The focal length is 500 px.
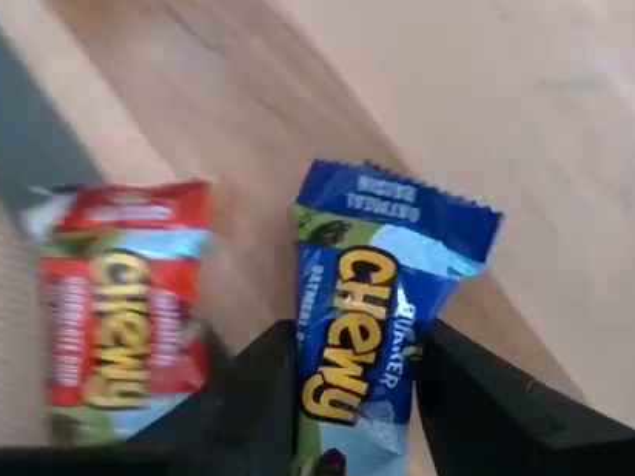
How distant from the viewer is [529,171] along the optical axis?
0.105 metres

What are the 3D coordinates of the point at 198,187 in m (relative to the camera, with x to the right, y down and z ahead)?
(-0.025, -0.011, 0.105)

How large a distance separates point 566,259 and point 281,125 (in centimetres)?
6.7

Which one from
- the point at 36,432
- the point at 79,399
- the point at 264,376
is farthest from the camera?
the point at 36,432

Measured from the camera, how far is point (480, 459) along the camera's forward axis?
71 mm

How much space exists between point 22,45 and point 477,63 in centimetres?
10.7

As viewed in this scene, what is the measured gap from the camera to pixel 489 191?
10.6 centimetres

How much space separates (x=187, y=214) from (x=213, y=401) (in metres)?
0.046

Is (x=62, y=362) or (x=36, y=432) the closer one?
(x=62, y=362)

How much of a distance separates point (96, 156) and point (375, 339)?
80mm

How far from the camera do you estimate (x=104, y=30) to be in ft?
0.387

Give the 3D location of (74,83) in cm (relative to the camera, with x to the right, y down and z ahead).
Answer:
(-5.8, -3.7, 11.9)

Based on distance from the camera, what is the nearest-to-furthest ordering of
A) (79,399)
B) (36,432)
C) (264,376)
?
(264,376) < (79,399) < (36,432)

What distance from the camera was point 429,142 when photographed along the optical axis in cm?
10.8

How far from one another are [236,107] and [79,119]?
0.039m

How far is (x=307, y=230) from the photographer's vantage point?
9.3 cm

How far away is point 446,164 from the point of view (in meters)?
0.107

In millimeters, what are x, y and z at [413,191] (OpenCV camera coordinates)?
(17, -8, 91)

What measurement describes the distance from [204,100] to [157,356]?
0.190ft

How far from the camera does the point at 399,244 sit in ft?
0.294

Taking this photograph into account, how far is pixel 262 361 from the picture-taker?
8.0 centimetres

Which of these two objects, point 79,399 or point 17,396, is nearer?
point 79,399

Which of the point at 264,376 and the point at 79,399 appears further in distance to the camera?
the point at 79,399
